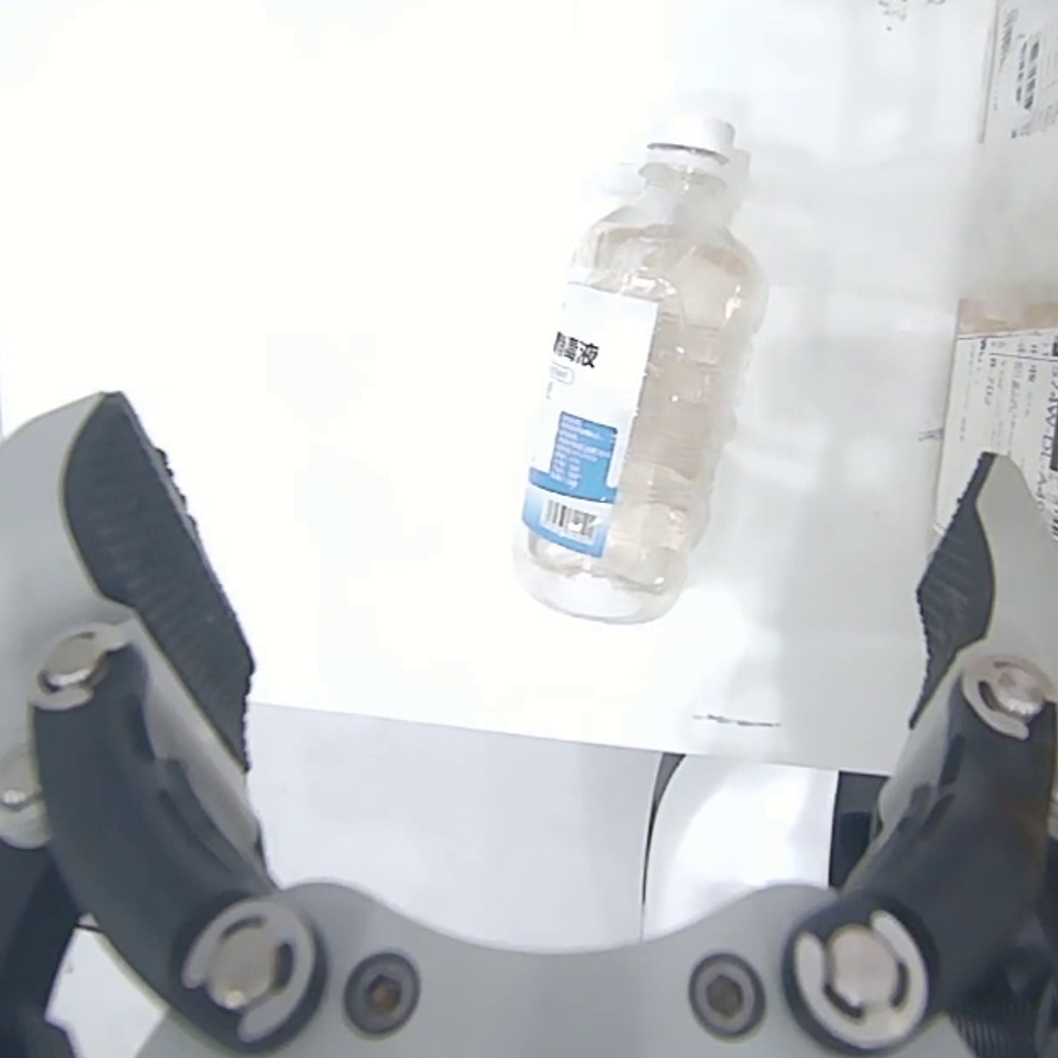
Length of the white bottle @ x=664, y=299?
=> About 188 mm.
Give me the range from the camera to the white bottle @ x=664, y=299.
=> About 277 mm.
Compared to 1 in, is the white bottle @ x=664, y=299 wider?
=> Yes.
